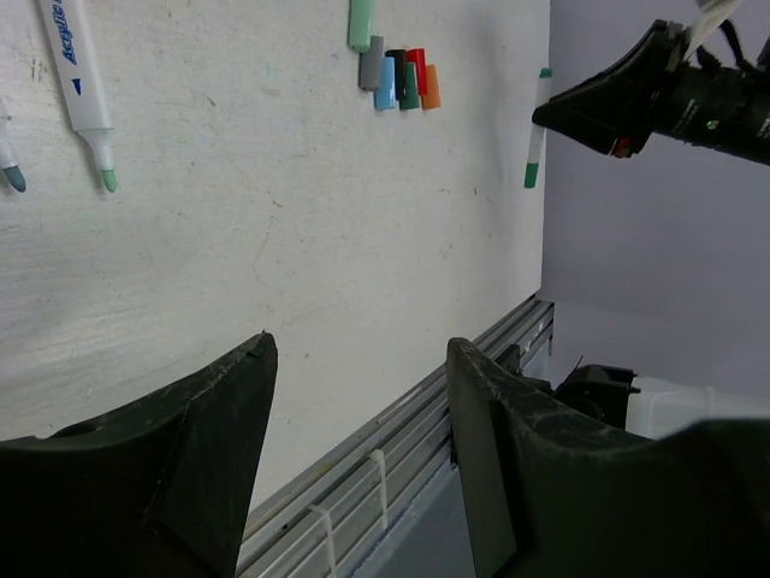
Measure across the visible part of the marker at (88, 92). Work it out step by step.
Actual size: about 1.2 cm
Edge pixels: (65, 99), (102, 89)
Apparent size = sqrt((102 - 65)^2 + (99 - 89)^2) = 38 px
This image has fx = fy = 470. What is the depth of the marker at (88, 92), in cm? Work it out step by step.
Distance = focal length * actual size / apparent size = 470 * 1.2 / 38 = 14.8 cm
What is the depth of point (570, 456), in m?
0.053
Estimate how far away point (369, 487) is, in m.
0.352
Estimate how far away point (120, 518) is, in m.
0.062
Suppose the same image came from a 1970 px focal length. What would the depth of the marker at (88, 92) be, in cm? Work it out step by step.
Distance = focal length * actual size / apparent size = 1970 * 1.2 / 38 = 62.2 cm
